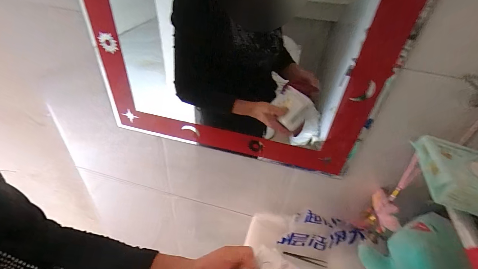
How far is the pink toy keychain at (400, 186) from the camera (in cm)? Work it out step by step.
Opposite edges: (416, 155), (373, 225)
Physical size ≈ 14.4 cm
Apparent size = √((416 − 373)² + (225 − 155)²) = 82 px
Focal length ≈ 240 px
Depth = focal length × physical size ÷ apparent size = 240 × 14.4 ÷ 82 = 42.1 cm
